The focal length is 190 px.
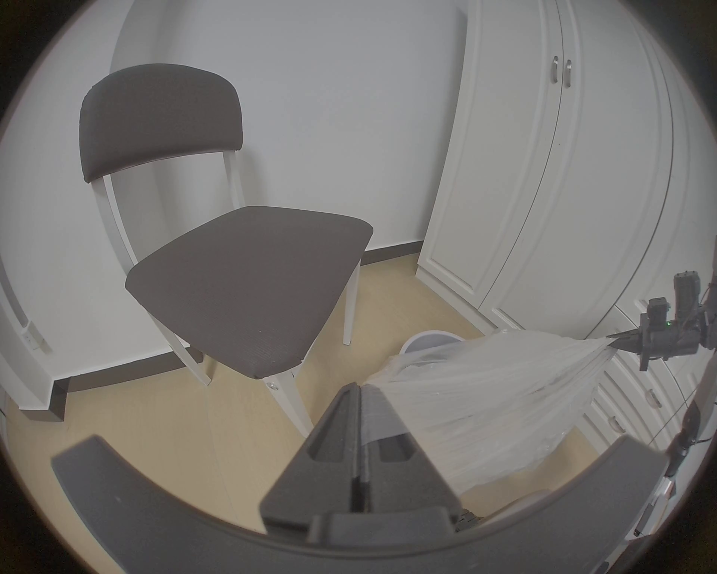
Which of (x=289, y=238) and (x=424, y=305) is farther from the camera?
(x=424, y=305)

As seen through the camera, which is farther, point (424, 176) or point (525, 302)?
point (424, 176)

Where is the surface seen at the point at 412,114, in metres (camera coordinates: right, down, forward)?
(0.243, -0.795, 0.678)

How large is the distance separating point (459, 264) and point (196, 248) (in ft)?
2.946

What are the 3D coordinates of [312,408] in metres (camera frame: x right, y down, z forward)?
(-0.133, 0.342, 0.489)

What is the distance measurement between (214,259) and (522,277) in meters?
0.867

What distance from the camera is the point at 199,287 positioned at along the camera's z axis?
0.198 m

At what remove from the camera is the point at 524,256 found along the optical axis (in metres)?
0.542

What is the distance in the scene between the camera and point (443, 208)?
782 millimetres

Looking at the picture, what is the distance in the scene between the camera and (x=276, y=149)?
1.770ft

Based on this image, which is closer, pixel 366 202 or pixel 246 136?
pixel 246 136

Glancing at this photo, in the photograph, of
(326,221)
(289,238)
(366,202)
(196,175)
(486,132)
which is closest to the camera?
(289,238)

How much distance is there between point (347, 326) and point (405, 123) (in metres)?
0.903

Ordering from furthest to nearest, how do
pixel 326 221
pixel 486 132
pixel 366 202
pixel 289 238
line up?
pixel 366 202, pixel 486 132, pixel 326 221, pixel 289 238

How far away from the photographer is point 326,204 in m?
0.766

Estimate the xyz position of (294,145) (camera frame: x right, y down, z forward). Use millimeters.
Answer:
(-226, -501, 561)

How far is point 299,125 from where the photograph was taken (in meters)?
0.523

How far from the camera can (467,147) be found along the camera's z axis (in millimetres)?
584

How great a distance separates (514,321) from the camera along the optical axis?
2.053 ft

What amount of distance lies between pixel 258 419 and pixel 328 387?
0.740 ft

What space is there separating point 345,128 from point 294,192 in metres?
0.317

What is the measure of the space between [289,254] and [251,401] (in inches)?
18.89

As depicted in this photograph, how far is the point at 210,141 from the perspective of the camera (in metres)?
0.294
